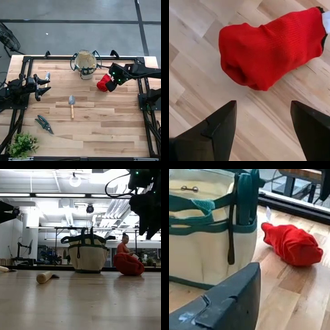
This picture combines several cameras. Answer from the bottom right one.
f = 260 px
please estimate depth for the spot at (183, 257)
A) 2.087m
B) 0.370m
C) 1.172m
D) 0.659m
B
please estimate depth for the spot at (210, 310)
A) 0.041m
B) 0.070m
B
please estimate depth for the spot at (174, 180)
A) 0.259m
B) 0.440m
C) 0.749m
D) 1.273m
B
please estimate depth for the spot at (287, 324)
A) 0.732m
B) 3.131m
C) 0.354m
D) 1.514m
C
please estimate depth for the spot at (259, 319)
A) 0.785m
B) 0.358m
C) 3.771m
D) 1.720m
B
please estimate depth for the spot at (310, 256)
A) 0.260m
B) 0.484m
B
